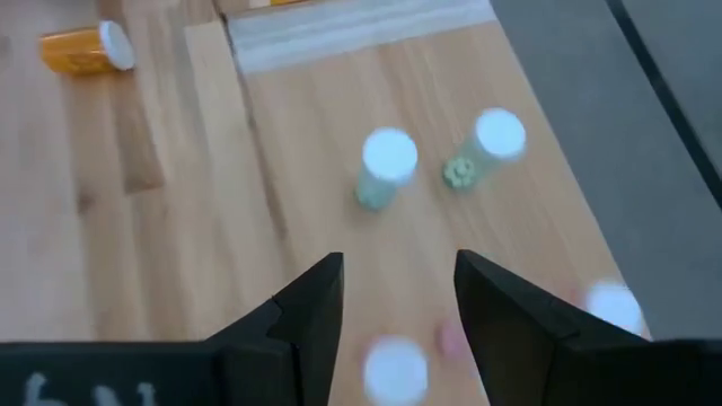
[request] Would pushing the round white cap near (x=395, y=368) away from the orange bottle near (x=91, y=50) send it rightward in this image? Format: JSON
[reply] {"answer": "yes"}
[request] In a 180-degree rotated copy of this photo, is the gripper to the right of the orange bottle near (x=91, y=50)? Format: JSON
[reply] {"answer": "no"}
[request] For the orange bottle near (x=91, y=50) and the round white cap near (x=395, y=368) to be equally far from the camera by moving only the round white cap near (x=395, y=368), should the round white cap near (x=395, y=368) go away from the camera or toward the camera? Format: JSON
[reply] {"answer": "away from the camera"}
